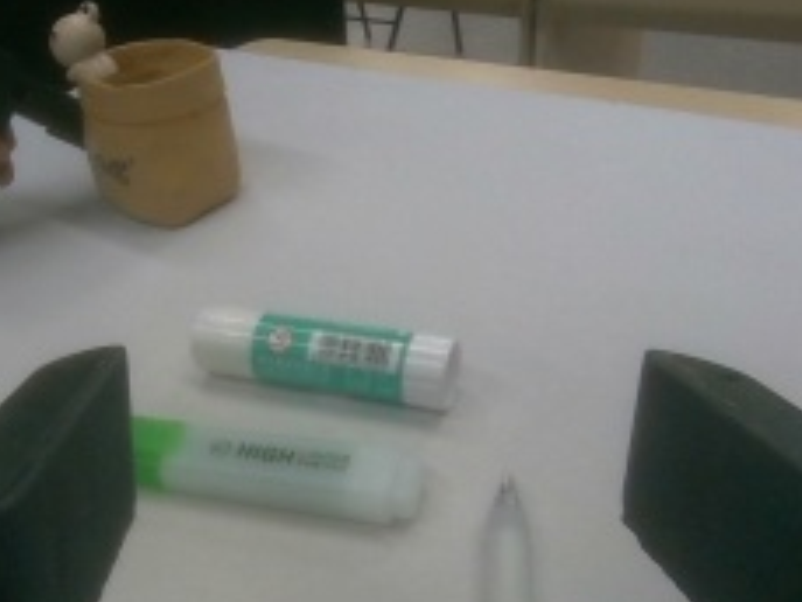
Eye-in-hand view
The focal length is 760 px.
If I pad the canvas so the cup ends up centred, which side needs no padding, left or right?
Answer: right
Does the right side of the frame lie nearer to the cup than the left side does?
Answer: no
